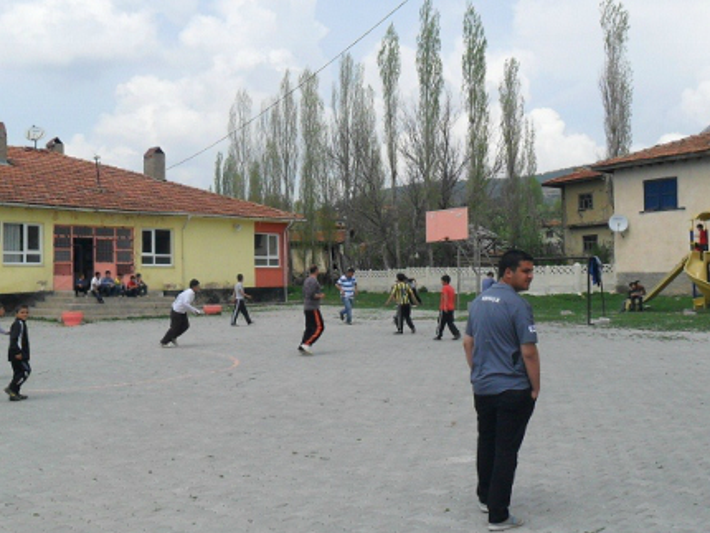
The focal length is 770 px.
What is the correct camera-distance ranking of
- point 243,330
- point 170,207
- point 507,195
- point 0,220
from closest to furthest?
point 243,330 < point 0,220 < point 170,207 < point 507,195

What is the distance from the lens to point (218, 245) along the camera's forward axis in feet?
111

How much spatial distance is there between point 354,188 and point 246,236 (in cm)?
1207

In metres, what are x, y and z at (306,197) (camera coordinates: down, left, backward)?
(-4.33, 3.03, -47.70)

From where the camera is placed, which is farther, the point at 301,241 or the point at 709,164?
the point at 301,241

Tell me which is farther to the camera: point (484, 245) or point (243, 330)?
point (484, 245)

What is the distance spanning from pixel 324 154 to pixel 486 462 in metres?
42.5

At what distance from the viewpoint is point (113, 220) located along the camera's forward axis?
98.2ft

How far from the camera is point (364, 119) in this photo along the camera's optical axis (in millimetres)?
44690

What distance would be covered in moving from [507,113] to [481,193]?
5605 mm

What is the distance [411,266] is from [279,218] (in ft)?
40.5

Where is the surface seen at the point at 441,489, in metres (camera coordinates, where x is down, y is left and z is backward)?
(1.74, -0.68, -5.98)

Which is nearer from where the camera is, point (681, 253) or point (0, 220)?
point (0, 220)

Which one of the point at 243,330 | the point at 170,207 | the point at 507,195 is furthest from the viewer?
the point at 507,195

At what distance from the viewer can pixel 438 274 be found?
136 ft

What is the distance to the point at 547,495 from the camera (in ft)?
18.9

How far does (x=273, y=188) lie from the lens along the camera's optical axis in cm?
4883

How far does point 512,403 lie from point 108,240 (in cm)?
2701

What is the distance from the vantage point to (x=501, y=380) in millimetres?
5069

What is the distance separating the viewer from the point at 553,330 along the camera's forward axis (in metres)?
20.0

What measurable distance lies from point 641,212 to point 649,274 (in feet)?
9.25

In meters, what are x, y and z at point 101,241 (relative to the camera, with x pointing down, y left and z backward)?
(-0.96, 9.81, -29.62)

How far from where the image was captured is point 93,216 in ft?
96.3
